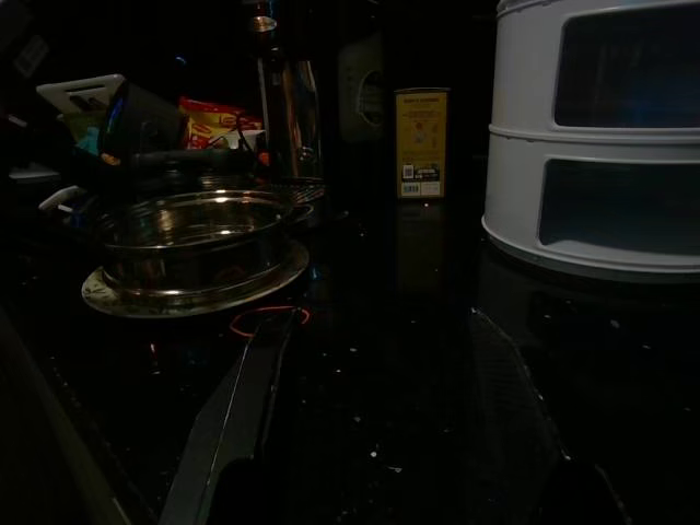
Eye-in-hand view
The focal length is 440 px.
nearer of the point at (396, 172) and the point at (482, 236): point at (482, 236)
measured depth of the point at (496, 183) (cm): 42
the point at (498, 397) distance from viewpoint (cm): 8
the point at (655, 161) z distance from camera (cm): 31
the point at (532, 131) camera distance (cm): 36
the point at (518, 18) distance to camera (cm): 35
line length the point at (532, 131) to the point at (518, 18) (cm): 9
